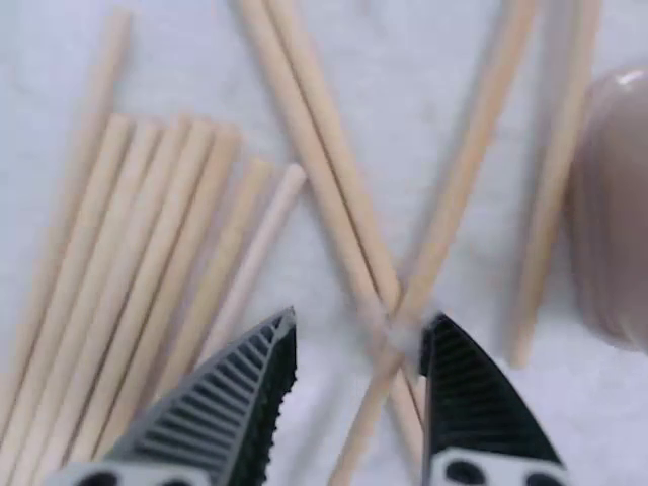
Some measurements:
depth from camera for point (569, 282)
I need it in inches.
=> ~4.8 inches
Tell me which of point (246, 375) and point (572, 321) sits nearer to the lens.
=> Point (246, 375)
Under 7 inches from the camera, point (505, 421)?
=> Yes
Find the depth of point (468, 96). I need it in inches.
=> ~4.3 inches
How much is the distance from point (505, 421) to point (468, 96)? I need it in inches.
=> ~2.9 inches
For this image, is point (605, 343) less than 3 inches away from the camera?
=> No
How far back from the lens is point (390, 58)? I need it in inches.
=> ~4.2 inches
